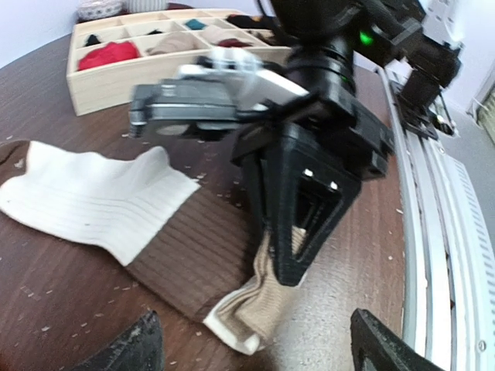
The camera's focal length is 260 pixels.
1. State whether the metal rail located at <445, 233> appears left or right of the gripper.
right
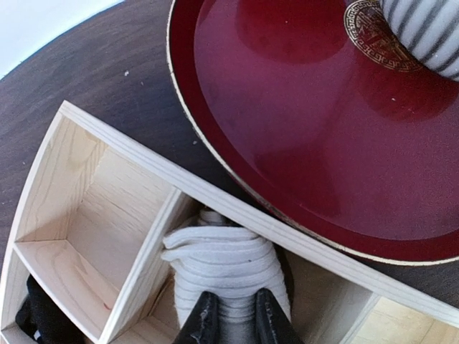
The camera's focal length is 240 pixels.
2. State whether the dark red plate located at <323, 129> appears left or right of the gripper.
right
